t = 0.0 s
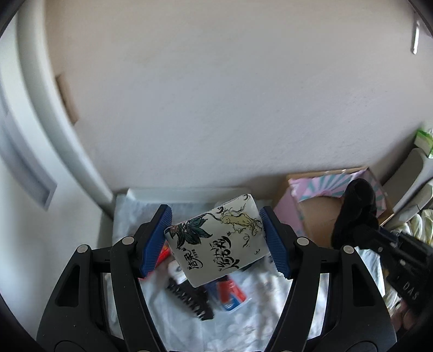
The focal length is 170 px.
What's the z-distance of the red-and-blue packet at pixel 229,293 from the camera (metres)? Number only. 0.215
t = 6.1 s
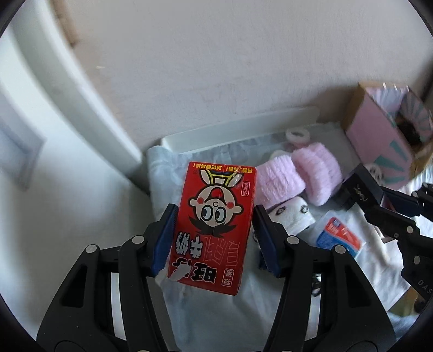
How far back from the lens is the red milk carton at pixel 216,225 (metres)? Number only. 0.102
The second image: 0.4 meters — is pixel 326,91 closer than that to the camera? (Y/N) Y
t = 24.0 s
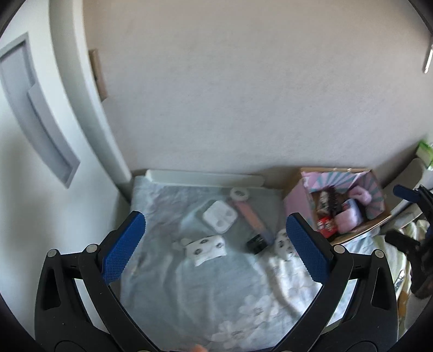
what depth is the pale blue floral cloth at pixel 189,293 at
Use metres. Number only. 0.265
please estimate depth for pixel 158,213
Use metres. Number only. 0.350
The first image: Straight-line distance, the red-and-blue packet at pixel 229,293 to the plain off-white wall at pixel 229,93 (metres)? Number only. 0.295
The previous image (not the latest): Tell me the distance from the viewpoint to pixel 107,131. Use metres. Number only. 0.227
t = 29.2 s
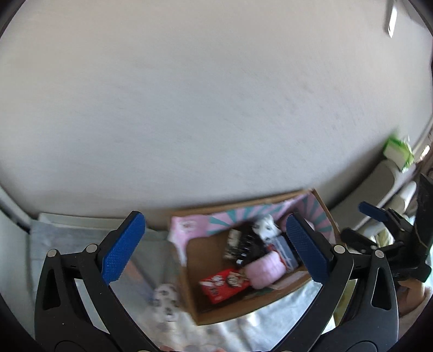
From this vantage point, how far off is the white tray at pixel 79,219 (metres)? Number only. 0.262
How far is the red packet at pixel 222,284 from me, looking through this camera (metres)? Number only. 0.257
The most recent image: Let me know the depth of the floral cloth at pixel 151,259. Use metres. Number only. 0.289
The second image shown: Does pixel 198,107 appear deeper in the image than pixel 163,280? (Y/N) Y
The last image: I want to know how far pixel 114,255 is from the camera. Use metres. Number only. 0.066
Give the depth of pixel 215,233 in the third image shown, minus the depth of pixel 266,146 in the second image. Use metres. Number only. 0.056
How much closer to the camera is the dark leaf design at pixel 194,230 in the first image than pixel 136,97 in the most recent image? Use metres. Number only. 0.039
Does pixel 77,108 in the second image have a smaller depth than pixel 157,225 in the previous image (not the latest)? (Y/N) Y
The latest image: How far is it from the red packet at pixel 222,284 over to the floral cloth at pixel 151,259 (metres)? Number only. 0.149
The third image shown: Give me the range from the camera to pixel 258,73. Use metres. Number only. 0.190
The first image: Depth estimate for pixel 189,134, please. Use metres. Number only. 0.257
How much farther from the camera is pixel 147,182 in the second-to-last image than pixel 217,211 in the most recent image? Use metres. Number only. 0.078
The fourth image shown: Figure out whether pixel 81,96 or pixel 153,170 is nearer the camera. pixel 81,96
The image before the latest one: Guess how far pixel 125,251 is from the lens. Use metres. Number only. 0.077
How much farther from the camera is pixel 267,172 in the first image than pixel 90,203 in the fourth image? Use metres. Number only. 0.102
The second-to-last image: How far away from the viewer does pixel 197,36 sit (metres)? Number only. 0.148
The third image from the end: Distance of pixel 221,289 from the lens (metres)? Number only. 0.087
